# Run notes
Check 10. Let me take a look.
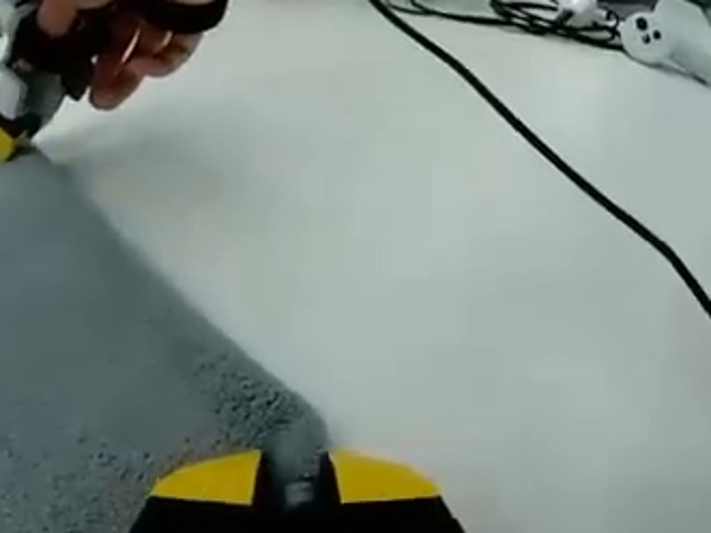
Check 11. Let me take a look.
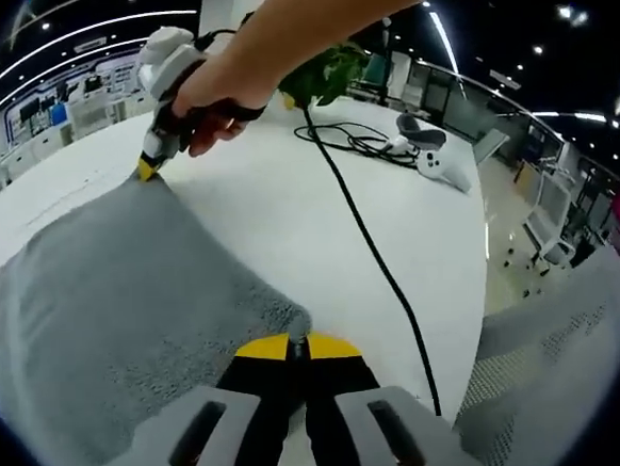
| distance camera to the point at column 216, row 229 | 221 mm |
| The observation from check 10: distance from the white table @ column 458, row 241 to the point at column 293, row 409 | 104 mm |
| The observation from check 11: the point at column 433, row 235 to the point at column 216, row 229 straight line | 264 mm |
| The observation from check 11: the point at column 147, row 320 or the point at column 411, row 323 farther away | The point at column 411, row 323 |
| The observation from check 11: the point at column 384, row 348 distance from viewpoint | 150 mm |
